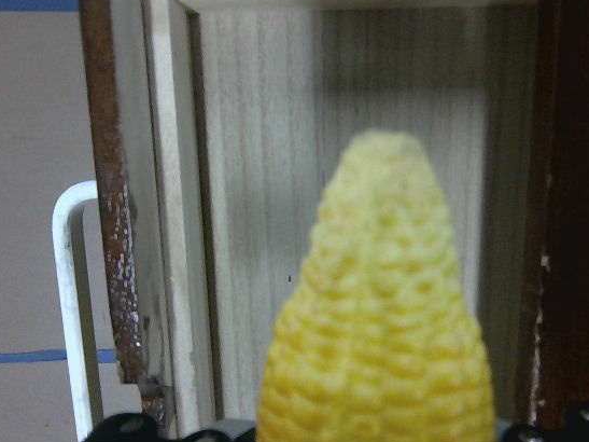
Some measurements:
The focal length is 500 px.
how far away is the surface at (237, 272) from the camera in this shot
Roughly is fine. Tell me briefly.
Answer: Approximately 25 centimetres.
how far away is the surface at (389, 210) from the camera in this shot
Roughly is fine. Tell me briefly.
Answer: Approximately 13 centimetres.
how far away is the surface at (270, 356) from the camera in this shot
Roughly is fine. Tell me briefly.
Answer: Approximately 13 centimetres.
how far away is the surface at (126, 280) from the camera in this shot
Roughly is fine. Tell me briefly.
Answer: Approximately 21 centimetres.
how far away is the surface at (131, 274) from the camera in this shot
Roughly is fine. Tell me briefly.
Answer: Approximately 21 centimetres.
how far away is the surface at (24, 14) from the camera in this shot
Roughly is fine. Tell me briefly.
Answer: Approximately 33 centimetres.
